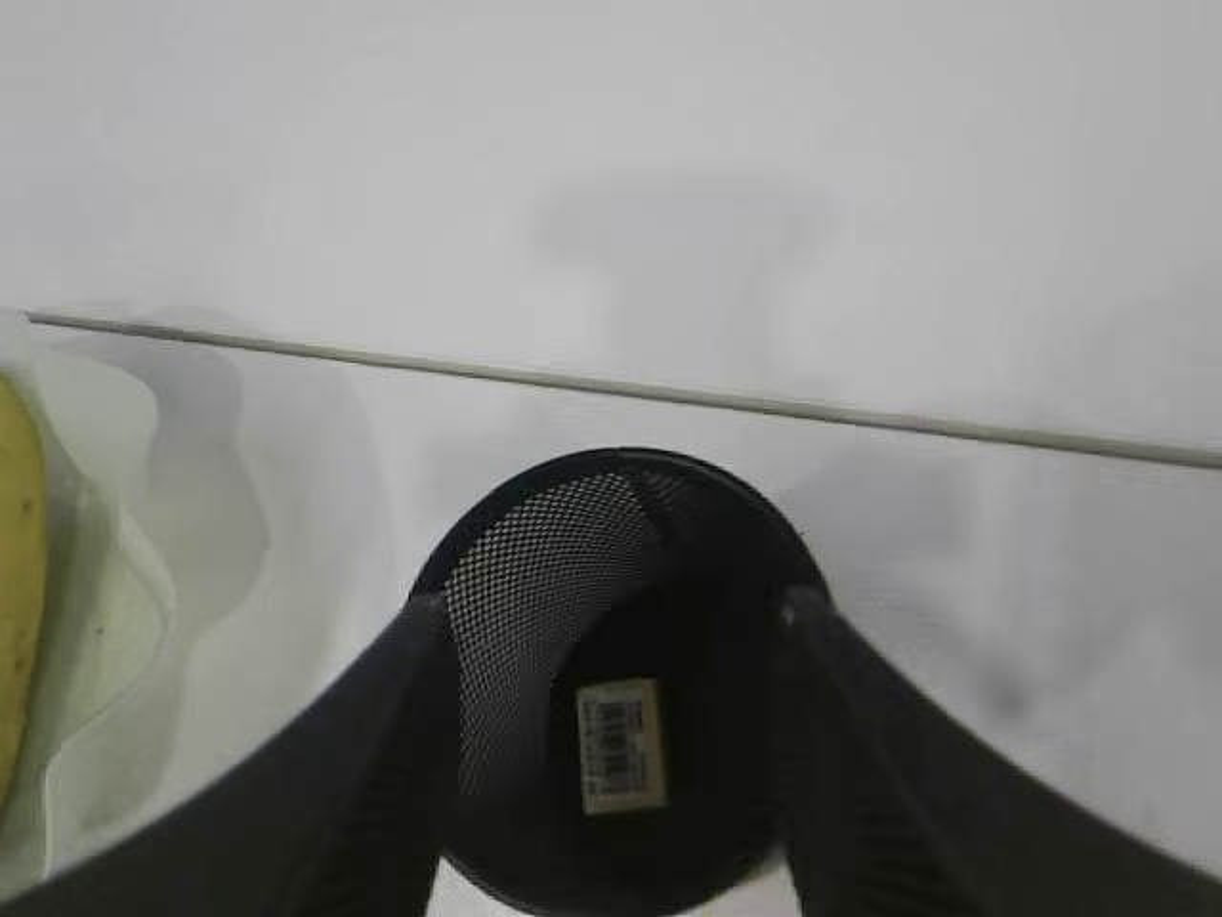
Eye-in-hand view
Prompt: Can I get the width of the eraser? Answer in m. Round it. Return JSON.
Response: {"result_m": 0.02}

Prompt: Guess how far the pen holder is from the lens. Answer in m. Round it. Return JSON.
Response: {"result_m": 0.22}

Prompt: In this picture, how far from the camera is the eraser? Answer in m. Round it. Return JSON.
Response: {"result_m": 0.25}

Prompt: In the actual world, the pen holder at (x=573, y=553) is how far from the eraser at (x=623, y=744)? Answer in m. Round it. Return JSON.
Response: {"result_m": 0.06}

